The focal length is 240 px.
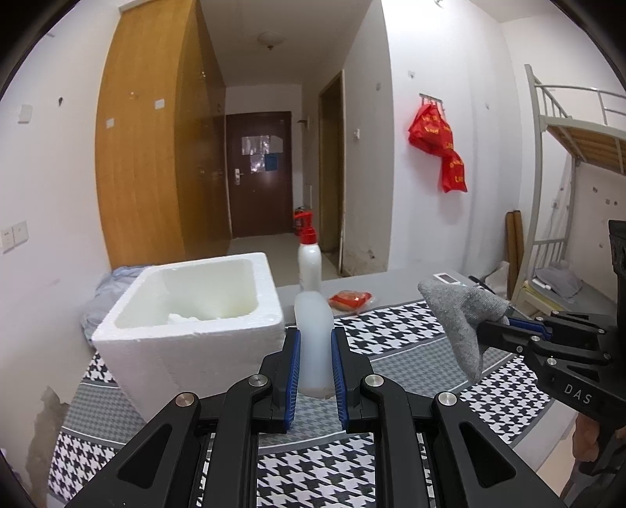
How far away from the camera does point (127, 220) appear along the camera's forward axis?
1.105 metres

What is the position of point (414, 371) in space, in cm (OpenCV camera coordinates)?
(14.8, 14.8, 31.5)

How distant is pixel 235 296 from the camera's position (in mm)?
319

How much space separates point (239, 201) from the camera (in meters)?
3.582

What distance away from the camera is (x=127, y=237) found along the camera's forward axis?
3.753 ft

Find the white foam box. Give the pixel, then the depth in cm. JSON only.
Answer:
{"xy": [187, 332], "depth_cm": 15.7}

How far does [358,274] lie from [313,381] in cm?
194.5

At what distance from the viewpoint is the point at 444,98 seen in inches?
45.26

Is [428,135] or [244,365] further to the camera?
[428,135]

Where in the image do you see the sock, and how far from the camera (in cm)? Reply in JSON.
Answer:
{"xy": [462, 320], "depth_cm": 13.9}

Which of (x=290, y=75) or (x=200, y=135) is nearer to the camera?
(x=200, y=135)

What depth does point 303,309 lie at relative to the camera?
13.9 centimetres

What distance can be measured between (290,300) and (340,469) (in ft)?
1.207

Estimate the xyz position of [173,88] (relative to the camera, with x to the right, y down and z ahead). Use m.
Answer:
(-0.800, -1.037, 0.879)

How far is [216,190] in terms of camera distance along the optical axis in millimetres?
2517

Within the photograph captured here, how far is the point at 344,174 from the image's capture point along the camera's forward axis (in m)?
2.021

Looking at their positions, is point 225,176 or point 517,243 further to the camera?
point 225,176

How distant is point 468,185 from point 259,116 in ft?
10.407

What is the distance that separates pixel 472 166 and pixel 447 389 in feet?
5.840
